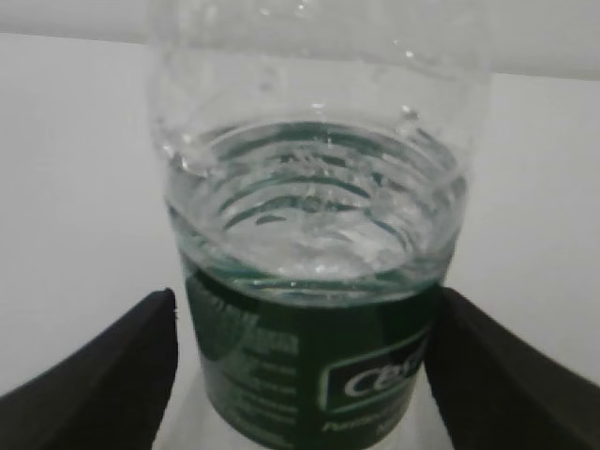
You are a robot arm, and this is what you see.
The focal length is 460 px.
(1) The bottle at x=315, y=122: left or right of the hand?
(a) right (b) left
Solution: (a)
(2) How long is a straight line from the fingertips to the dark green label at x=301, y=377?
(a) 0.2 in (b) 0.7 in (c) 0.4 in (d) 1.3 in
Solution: (d)
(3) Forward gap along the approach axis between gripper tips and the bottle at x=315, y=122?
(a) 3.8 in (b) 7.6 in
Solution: (b)
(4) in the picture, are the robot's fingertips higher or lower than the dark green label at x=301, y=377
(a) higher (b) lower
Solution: (a)
